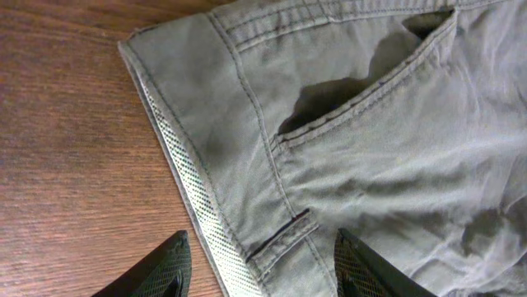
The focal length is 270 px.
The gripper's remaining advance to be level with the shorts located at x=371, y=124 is 2.7 inches.
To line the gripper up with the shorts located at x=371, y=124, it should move 2.4 inches to the right and 0.7 inches up.
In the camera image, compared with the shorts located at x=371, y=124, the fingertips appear lower.
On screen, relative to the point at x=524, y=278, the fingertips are higher.
